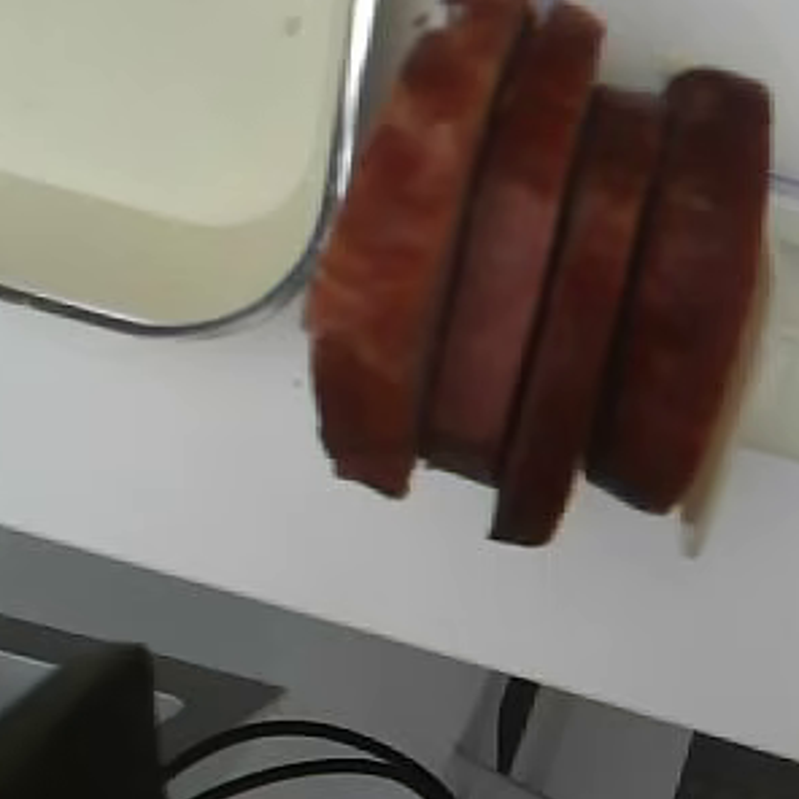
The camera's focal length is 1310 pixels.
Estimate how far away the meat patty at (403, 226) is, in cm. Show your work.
True span ~ 1.3 cm
Edges: (340, 210), (458, 240)
Apparent span = sqrt((458 - 340)**2 + (240 - 210)**2) = 122 px
Distance from the camera = focal length * true span / apparent span = 1310 * 1.3 / 122 = 14.0 cm
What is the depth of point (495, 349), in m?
0.16
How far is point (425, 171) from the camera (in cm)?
14.1
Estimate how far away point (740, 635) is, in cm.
23.8
